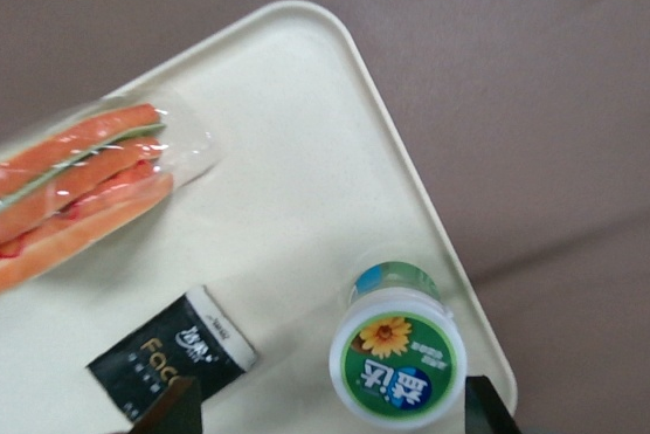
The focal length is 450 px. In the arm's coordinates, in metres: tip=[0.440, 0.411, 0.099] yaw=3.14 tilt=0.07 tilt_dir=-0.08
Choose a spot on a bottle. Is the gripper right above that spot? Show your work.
Bottle: pixel (398, 364)
Where the gripper would land: (345, 353)
Gap right in the picture: about 0.021 m
Gap up in the picture: about -0.005 m
Picture right, in the arm's axes = (cos(yaw), sin(yaw)) = (cos(3.14), sin(3.14)) = (-1.000, 0.002)
Picture up, in the arm's axes = (-sin(yaw), cos(yaw)) = (-0.002, -1.000)
Move = gap right * picture right + gap up * picture up = 0.021 * (-1.000, 0.002) + (-0.005) * (-0.002, -1.000) = (-0.021, 0.005) m
Goal = tip + move = (0.440, 0.411) + (-0.021, 0.005) = (0.419, 0.416) m
Distance to move = sqrt((-0.021)^2 + 0.005^2) = 0.022 m
Lined up (within 0.02 m)? 0.022 >= 0.02, so no
